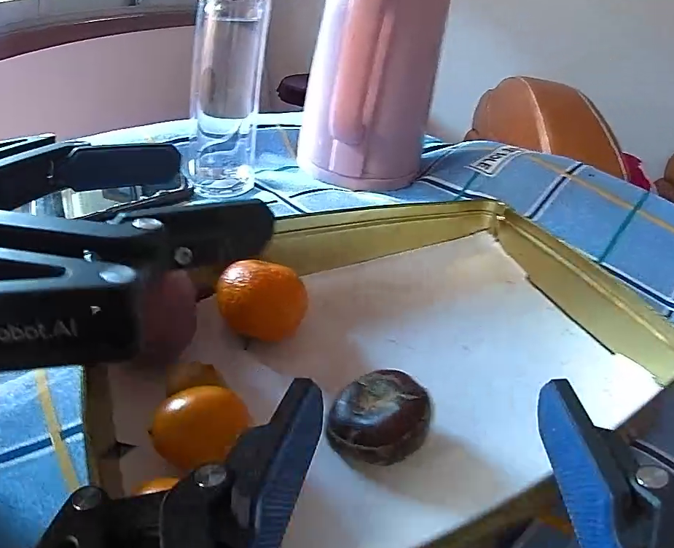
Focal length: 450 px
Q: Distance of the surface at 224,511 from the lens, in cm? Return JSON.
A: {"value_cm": 7.3}
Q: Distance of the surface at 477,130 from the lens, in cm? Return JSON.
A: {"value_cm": 192.9}
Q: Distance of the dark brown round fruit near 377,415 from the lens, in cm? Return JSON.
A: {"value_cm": 16.8}
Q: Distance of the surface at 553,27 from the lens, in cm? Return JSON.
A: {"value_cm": 193.4}
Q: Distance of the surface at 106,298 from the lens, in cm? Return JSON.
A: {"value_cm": 8.2}
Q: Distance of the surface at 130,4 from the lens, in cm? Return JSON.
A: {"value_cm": 136.4}
